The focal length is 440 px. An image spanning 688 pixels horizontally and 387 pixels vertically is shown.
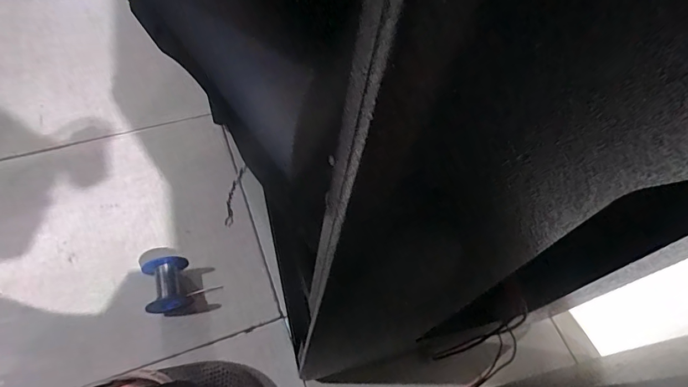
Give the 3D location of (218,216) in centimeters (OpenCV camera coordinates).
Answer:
(-19.7, 3.6, 69.1)

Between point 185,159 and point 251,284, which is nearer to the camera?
point 251,284

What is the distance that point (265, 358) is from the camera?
61.6 cm

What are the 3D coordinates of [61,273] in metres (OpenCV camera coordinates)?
(-0.401, 0.114, 0.626)

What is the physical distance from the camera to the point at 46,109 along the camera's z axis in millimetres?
732

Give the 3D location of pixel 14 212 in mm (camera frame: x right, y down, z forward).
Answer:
(-483, 28, 646)

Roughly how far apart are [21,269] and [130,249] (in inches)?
5.63

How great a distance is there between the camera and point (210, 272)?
0.655m

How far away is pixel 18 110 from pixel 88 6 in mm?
221

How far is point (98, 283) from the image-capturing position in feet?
2.055

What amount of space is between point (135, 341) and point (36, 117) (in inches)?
16.48

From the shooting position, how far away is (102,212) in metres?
0.667

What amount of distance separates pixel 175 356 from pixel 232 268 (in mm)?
140

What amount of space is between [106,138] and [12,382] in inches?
14.52

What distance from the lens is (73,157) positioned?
706 mm

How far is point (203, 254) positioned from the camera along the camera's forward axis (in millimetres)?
664

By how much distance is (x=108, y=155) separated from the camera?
0.718 meters

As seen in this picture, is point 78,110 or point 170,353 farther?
point 78,110

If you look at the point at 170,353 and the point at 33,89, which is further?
the point at 33,89

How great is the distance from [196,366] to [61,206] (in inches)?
12.58

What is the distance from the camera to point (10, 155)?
68.5 centimetres
